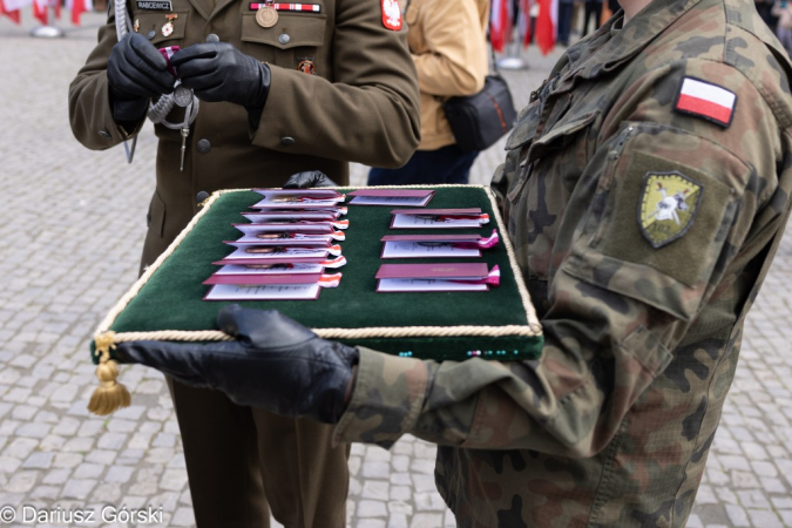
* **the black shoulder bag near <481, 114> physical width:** 0.6 feet
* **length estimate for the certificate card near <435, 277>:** 0.4 feet
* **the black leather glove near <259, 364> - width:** 0.3 feet
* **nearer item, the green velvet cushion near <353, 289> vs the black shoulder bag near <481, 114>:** the green velvet cushion
